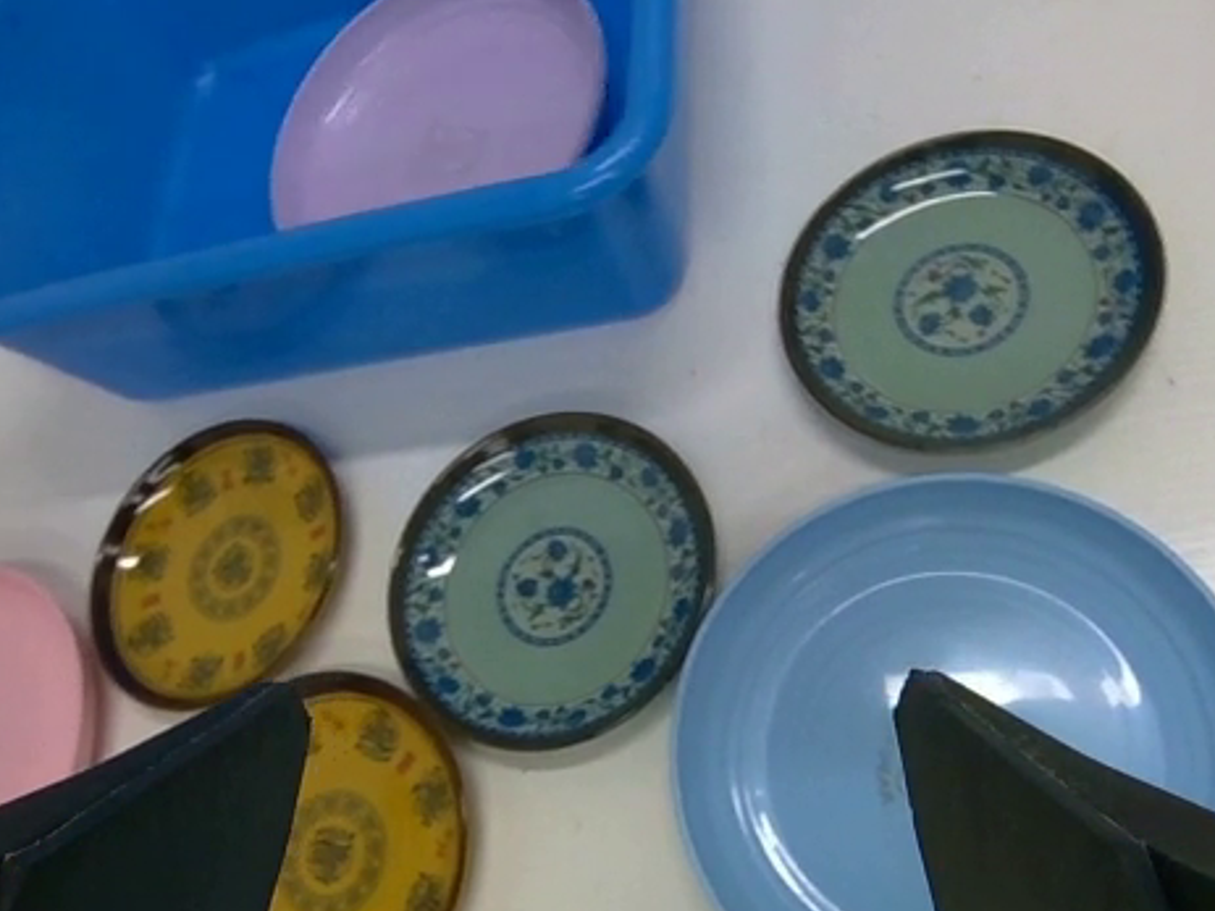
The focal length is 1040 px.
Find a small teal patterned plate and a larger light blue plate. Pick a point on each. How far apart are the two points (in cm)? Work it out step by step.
Small teal patterned plate: pixel (977, 282), depth: about 44.9 cm
Larger light blue plate: pixel (1006, 584), depth: about 40.1 cm
Gap across the image: about 13.0 cm
Depth gap = 44.9 - 40.1 = 4.8 cm
Straight-line distance = sqrt(gap across the image^2 + depth gap^2) = sqrt(13.0^2 + 4.8^2) = 13.9 cm
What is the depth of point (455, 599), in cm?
47.8
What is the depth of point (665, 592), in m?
0.45
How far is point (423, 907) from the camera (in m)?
0.43
